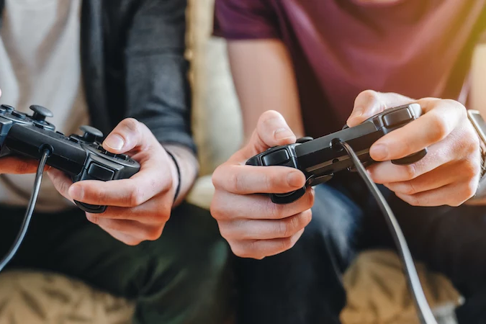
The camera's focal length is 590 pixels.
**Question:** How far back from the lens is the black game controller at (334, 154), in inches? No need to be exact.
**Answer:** About 20 inches.

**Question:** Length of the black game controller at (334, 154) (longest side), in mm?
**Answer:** About 152 millimeters.

